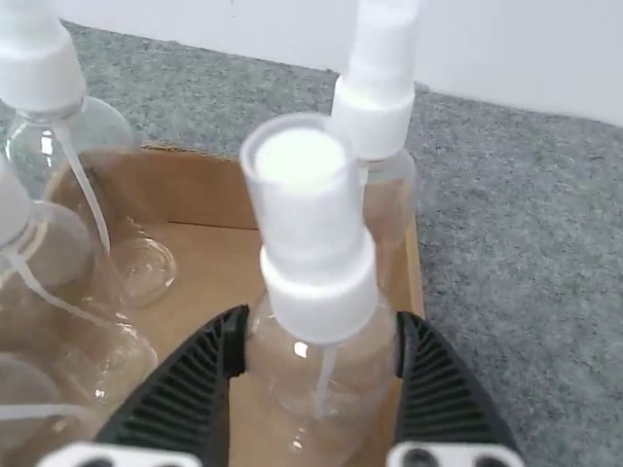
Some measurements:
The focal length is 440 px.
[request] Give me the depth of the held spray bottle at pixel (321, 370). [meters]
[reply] 0.114 m
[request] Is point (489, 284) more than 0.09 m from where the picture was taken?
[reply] yes
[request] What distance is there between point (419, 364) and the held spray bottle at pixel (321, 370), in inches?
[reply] 1.0 in
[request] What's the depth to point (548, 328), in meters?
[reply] 0.206 m
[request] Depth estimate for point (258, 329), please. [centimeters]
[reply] 11.5 cm
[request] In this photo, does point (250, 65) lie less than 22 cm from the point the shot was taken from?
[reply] no
